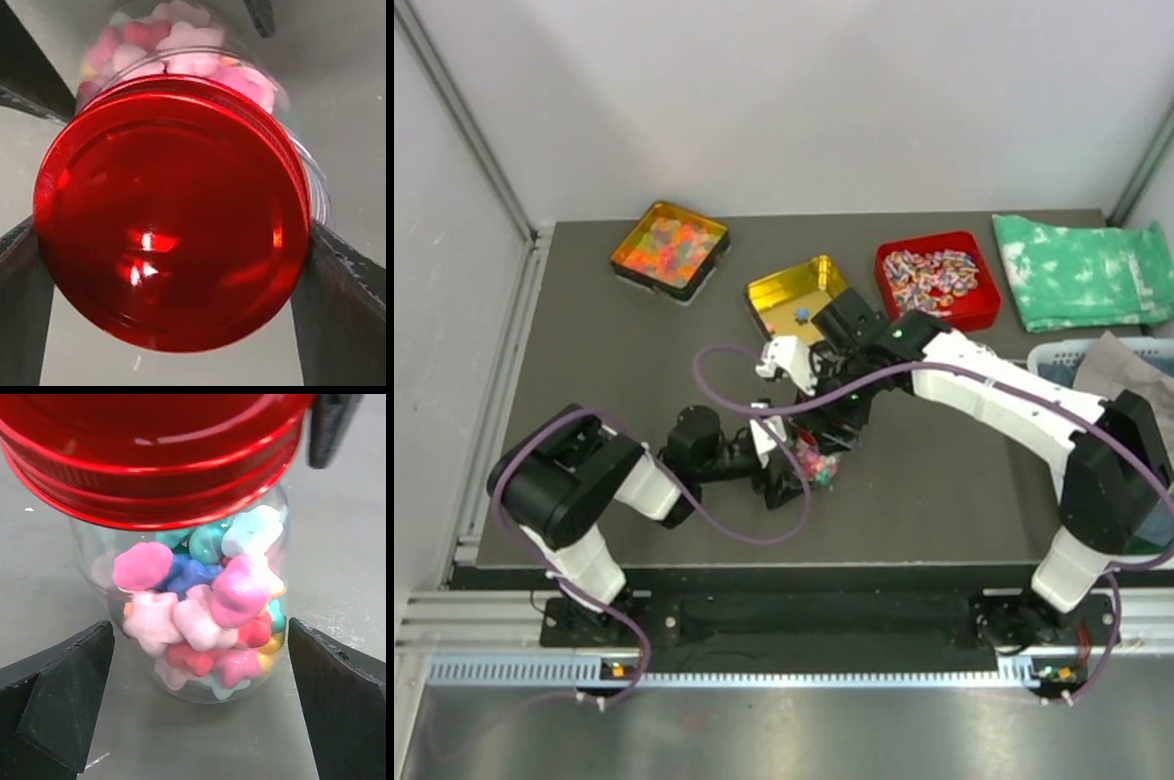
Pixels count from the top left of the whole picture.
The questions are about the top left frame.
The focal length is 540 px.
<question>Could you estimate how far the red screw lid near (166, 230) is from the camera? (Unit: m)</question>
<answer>0.119</answer>
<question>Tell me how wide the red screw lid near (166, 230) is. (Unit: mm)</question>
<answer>62</answer>
